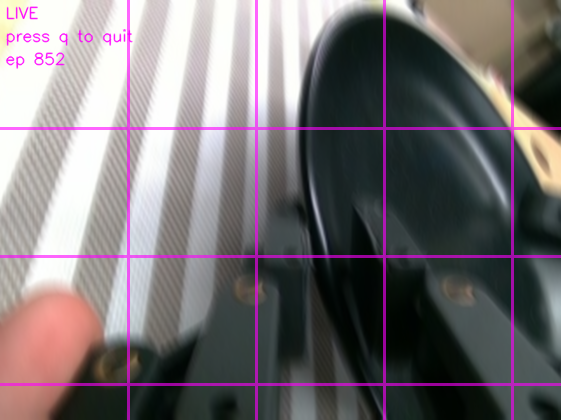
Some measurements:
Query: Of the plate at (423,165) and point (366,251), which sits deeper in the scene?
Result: The plate at (423,165)
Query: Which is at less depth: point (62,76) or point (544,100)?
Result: Point (62,76)
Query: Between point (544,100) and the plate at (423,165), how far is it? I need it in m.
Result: About 1.587 meters
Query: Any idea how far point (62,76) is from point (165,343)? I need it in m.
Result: About 0.101 meters
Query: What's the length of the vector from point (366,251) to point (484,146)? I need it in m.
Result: About 0.181 meters
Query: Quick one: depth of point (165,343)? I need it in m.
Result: About 0.122 meters
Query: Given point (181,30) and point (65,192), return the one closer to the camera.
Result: Point (65,192)
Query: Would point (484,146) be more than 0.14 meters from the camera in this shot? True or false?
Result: True
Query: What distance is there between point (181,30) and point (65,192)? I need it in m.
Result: About 0.102 meters
